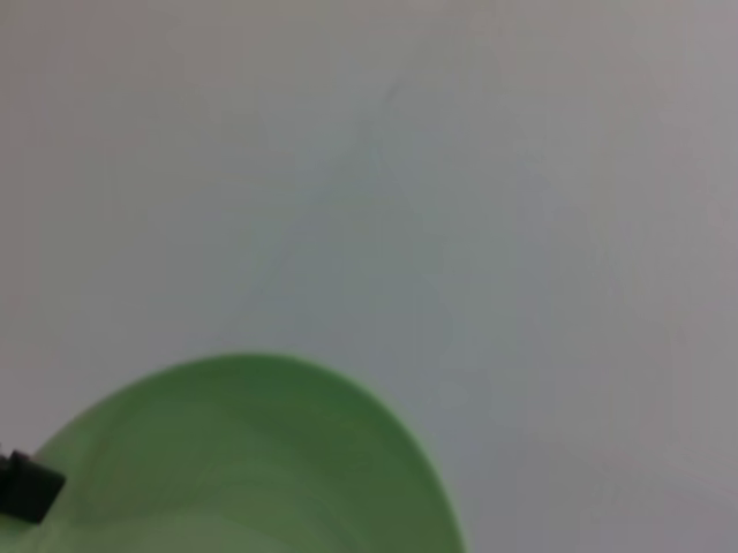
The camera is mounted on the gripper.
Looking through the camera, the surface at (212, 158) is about 58.4 cm away.
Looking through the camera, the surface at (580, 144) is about 57.0 cm away.
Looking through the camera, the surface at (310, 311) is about 54.9 cm away.
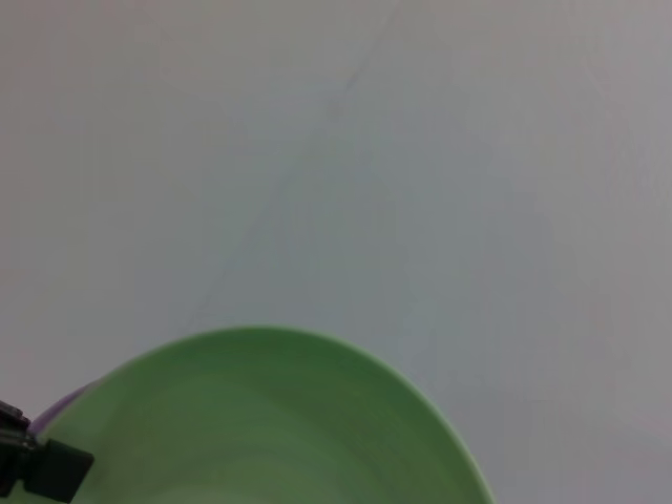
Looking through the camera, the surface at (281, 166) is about 57.1 cm away.
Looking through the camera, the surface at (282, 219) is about 56.0 cm away.
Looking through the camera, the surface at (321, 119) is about 57.9 cm away.
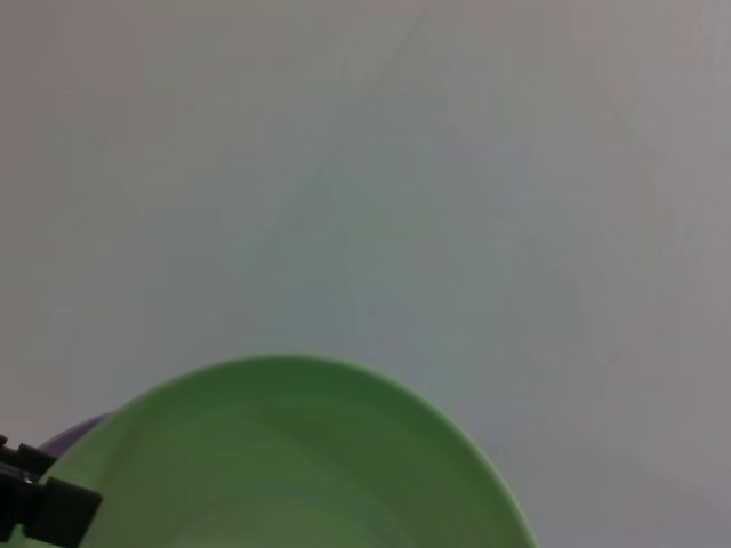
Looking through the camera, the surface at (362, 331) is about 54.1 cm away.
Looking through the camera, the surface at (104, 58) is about 60.1 cm away.
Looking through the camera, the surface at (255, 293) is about 55.1 cm away.
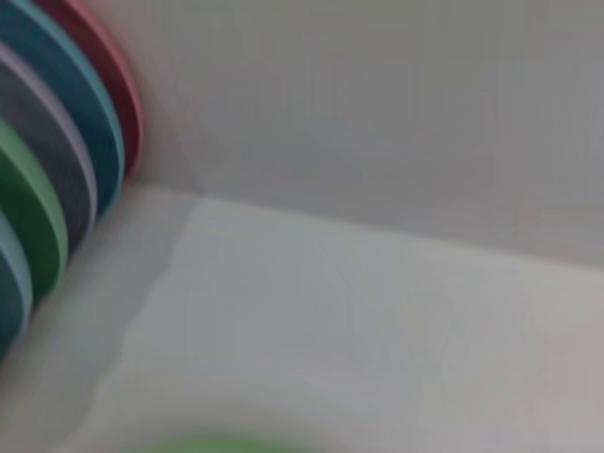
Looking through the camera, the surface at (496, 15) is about 28.0 cm away.
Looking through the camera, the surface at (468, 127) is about 33.2 cm away.
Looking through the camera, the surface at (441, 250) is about 38.9 cm away.
